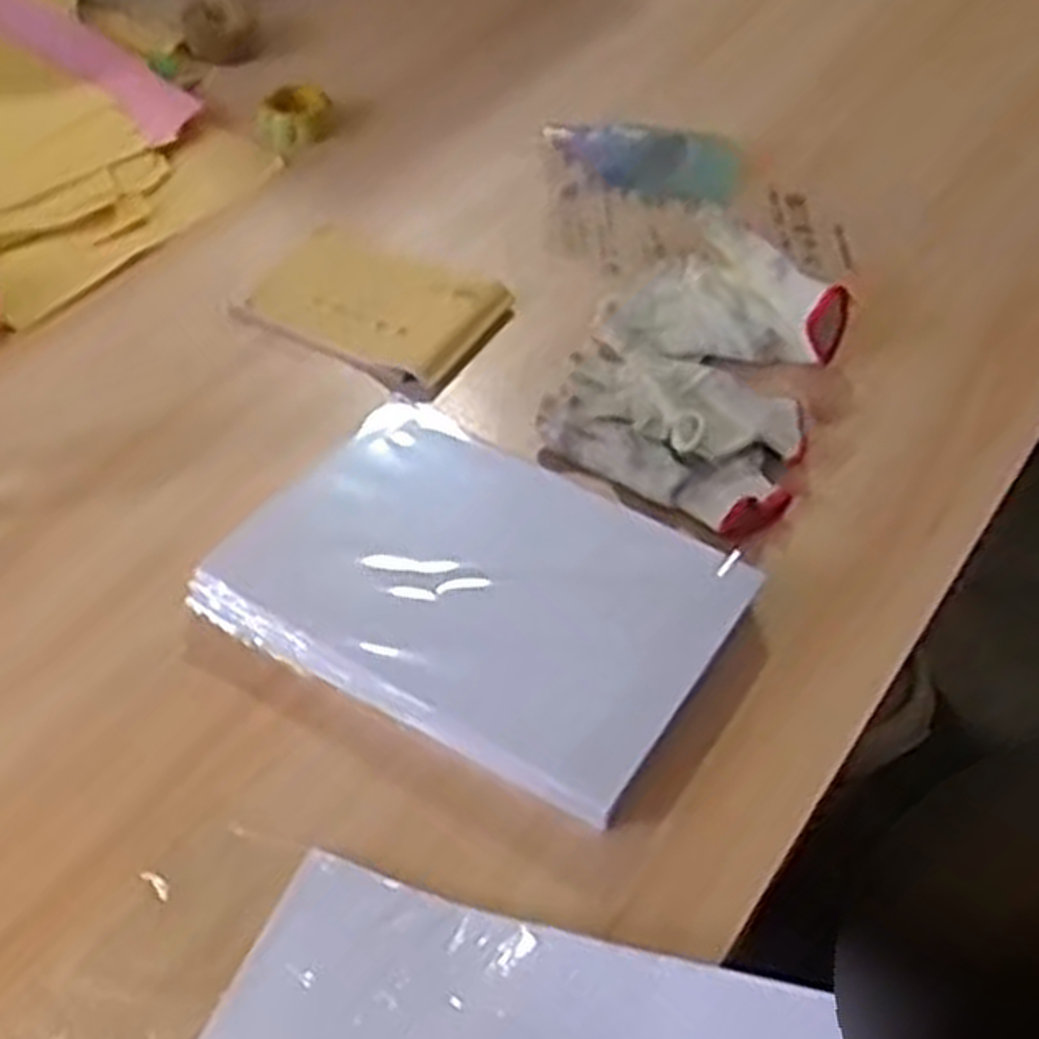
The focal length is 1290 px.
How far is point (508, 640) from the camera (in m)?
0.806
